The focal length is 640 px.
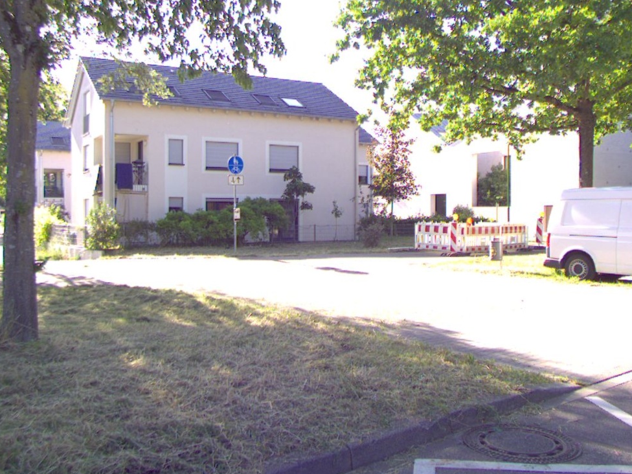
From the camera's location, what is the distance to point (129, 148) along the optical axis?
3370cm

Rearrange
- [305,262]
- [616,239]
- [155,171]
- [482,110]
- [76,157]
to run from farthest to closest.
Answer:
[76,157], [155,171], [482,110], [305,262], [616,239]

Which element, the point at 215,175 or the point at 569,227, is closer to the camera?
the point at 569,227

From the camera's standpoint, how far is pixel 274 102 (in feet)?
116

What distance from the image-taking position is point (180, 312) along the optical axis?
862 centimetres

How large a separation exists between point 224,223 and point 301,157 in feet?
25.4

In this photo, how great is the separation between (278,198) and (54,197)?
30.0 meters

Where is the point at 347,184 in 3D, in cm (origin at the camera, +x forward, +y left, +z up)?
(3742, -180, 296)

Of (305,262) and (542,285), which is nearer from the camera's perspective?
(542,285)

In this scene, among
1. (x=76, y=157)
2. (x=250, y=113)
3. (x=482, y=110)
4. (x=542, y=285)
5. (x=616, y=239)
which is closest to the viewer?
(x=542, y=285)

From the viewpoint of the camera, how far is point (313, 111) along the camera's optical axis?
117 ft

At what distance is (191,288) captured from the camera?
11834 mm

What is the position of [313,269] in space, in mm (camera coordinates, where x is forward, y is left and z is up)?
(16181, 90, -772)

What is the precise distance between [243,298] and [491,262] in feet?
29.9

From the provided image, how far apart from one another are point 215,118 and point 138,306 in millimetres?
25494

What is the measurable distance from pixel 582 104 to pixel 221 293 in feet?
45.8

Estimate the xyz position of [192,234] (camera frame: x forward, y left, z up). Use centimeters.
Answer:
(2969, 574, 13)

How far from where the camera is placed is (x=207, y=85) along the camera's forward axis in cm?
3487

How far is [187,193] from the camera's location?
1280 inches

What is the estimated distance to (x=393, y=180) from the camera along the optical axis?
132 feet

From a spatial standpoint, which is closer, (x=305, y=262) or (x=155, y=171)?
(x=305, y=262)

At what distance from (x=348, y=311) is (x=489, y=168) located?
165ft

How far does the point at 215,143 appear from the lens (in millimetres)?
33373
